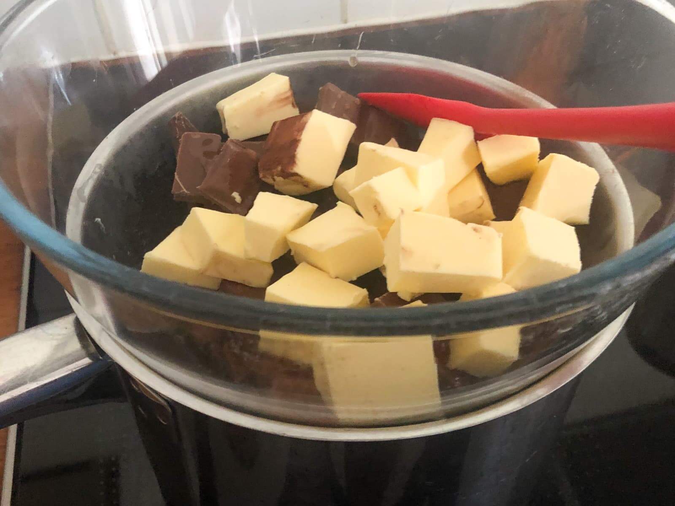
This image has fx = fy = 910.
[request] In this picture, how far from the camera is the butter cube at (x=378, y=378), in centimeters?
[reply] 22.0 cm
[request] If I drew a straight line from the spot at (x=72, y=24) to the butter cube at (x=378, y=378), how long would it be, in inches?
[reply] 7.3 in
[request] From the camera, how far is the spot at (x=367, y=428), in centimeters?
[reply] 23.6 cm
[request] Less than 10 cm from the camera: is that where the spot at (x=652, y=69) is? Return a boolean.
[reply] False
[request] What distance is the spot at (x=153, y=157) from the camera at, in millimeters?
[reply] 321 mm
